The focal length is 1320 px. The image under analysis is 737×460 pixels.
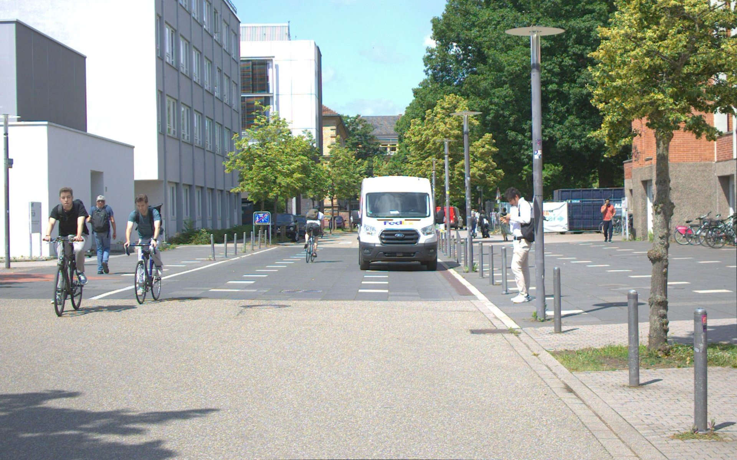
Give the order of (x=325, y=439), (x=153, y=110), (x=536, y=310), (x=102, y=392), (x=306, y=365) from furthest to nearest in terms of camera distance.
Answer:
(x=153, y=110) → (x=536, y=310) → (x=306, y=365) → (x=102, y=392) → (x=325, y=439)

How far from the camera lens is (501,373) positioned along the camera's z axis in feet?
39.7

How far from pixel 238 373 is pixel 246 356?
4.84ft

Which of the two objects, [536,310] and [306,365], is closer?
[306,365]

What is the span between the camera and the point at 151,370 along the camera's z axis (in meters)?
12.0

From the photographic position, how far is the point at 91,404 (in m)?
9.88

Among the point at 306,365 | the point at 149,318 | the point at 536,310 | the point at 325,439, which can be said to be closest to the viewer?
the point at 325,439

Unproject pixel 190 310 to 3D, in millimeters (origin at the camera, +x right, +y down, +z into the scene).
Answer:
(-2527, 1222, 18947)

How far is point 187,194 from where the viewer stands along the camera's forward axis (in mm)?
68445

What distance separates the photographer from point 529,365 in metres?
12.7

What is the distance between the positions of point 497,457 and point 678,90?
5.46m

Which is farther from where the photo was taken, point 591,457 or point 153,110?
point 153,110

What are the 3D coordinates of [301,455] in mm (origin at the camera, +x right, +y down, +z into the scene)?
(-394, 1397, 8004)

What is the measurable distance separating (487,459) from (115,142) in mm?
45193

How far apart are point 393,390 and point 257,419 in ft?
5.87

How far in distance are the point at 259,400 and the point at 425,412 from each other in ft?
4.29

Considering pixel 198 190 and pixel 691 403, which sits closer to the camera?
pixel 691 403

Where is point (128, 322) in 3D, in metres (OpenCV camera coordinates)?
(-3.08, 1.25, 17.01)

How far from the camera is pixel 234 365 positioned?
12.5 metres

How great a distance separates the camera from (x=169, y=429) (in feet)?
29.4

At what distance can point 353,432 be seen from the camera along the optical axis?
8.82 meters

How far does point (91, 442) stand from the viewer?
840cm

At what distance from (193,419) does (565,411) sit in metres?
2.73
